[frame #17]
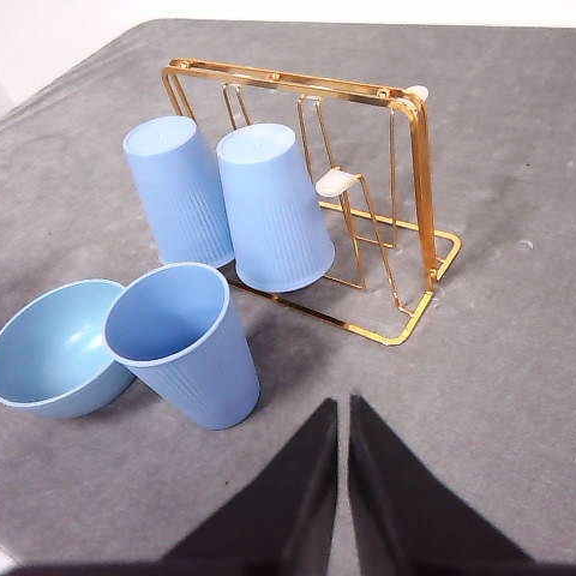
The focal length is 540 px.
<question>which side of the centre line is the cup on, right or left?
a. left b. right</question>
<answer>a. left</answer>
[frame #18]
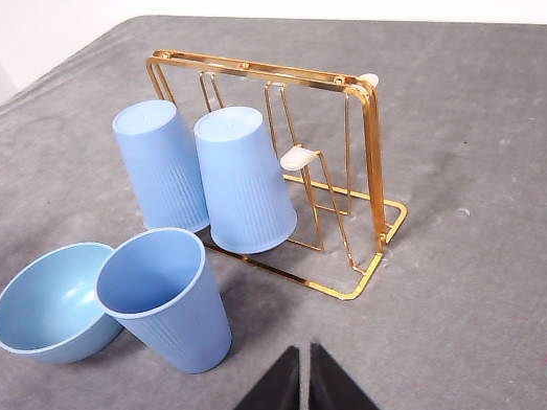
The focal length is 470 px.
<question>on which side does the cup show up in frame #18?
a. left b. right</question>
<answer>a. left</answer>
